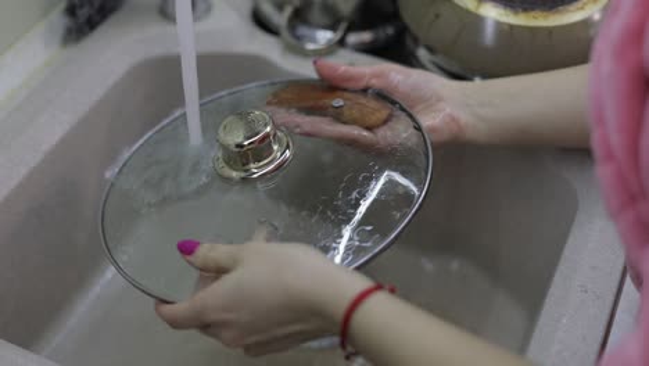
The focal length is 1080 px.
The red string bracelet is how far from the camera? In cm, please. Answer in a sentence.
It's 72.9 cm away.
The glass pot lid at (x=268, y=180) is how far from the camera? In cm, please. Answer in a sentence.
It's 85.2 cm away.
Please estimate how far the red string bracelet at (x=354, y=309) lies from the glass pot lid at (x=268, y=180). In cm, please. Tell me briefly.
Roughly 16.5 cm.
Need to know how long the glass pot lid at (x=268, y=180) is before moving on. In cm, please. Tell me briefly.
26.8 cm, roughly.
